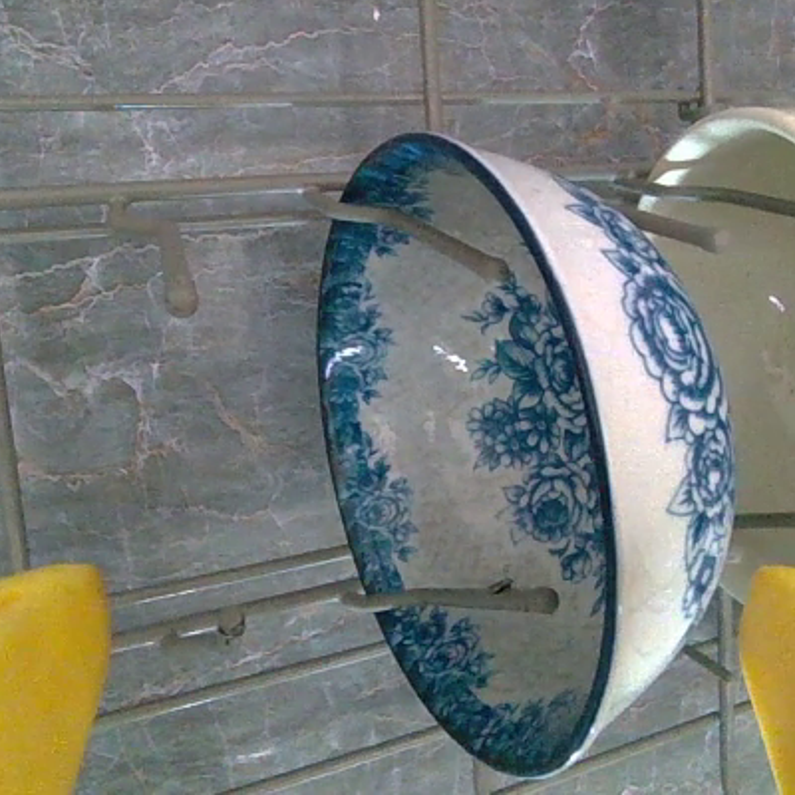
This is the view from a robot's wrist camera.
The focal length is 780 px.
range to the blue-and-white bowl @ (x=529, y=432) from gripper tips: 97mm
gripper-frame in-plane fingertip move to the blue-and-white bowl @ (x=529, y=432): right: 25mm, down: 35mm
